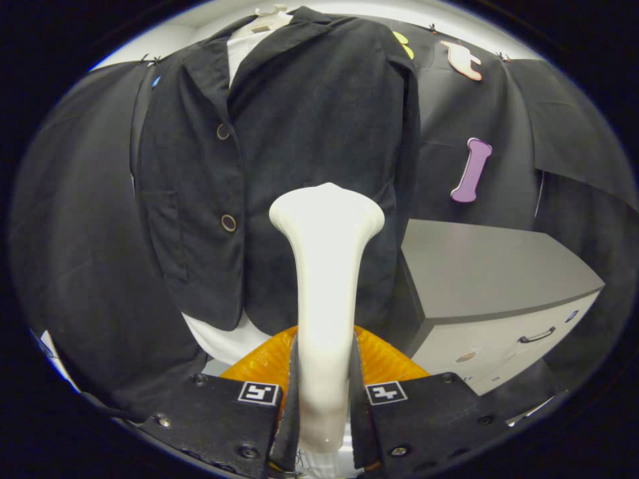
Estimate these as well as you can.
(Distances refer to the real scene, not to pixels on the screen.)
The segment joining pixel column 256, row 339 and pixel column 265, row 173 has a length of 29.5 centimeters.
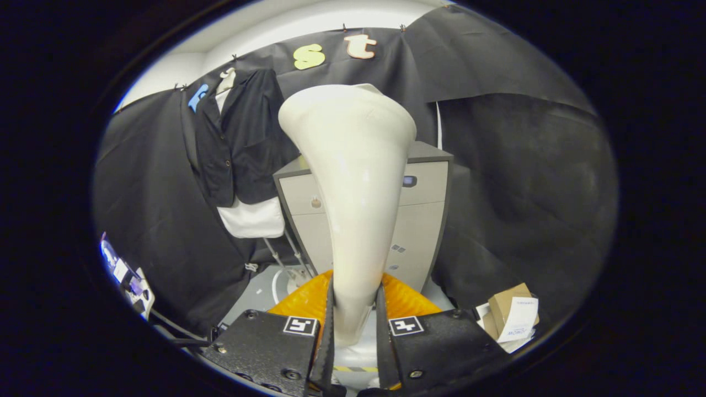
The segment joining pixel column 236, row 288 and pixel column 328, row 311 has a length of 190.1 centimeters.
